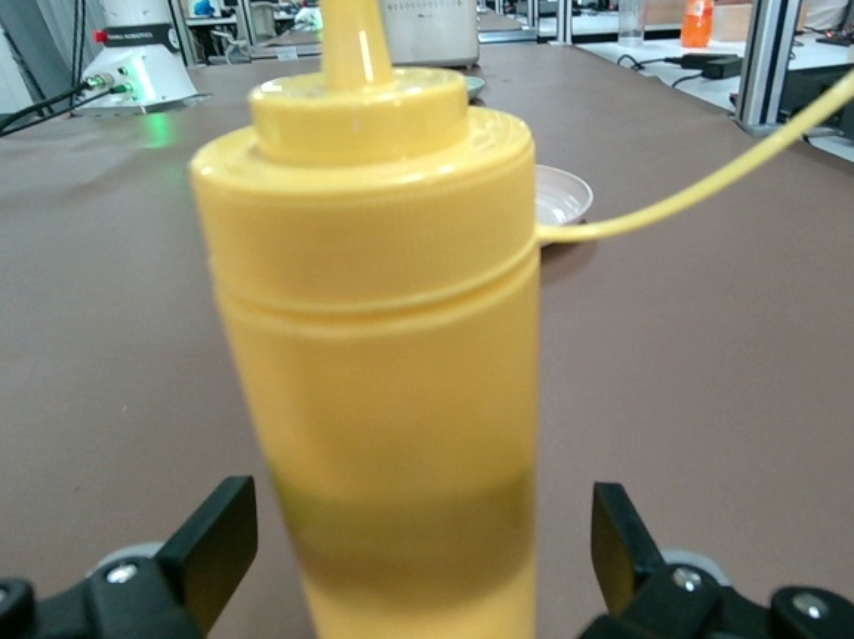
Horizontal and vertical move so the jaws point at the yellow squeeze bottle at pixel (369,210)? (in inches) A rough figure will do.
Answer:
0 to the left, 3 up
